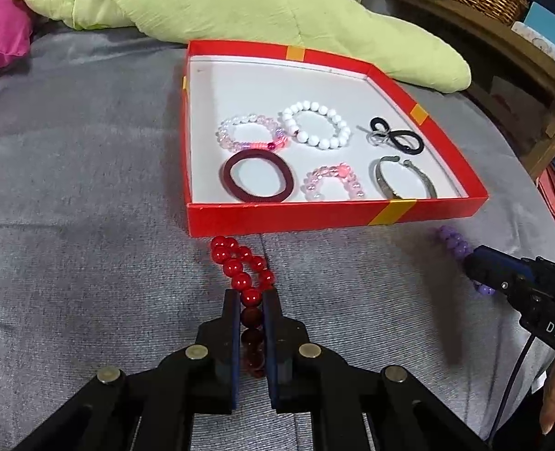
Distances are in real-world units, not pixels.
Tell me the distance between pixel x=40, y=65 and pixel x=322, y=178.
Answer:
about 478 mm
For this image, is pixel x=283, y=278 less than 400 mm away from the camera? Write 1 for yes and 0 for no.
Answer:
1
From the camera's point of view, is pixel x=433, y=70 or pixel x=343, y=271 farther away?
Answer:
pixel x=433, y=70
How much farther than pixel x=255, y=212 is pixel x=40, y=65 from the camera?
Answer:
about 129 mm
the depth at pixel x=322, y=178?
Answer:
about 206 mm
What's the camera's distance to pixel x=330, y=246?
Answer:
about 178 mm
